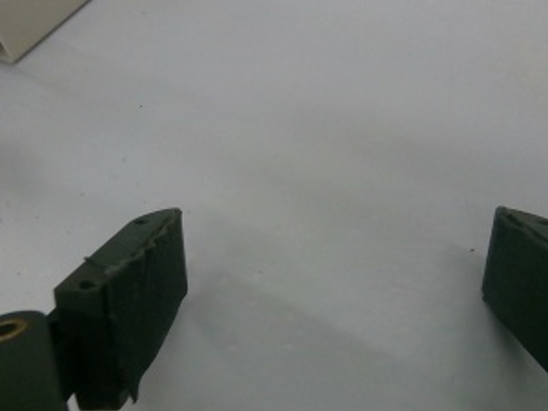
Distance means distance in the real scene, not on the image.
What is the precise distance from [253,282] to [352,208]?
0.116ft

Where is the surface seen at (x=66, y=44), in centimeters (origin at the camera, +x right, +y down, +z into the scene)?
(-8.4, -6.6, 16.4)

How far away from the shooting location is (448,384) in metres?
0.090

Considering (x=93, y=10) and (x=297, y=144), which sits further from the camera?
(x=93, y=10)

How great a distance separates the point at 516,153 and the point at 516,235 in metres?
0.058

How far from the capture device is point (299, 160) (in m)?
0.125

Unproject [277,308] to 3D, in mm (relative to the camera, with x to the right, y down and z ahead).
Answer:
(1, 27, 103)

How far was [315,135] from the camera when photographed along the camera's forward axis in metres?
0.129

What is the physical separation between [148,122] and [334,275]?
0.273 ft

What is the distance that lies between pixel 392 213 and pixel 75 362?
0.085 meters

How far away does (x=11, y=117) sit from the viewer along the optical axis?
14.7cm

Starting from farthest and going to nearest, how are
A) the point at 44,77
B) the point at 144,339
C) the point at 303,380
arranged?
the point at 44,77 > the point at 303,380 > the point at 144,339

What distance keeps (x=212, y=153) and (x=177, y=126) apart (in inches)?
0.71

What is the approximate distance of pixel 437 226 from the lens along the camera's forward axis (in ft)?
0.358

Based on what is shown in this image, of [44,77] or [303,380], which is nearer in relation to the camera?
[303,380]

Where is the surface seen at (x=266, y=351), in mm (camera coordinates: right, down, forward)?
(-2, 36, 98)

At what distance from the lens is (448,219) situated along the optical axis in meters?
0.110

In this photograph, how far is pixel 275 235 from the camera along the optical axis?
11.3cm

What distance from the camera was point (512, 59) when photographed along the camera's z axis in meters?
0.138

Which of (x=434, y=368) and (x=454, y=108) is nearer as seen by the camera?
(x=434, y=368)

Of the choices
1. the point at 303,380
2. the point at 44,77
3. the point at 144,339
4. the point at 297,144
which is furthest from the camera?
the point at 44,77

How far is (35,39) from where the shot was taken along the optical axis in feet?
0.535
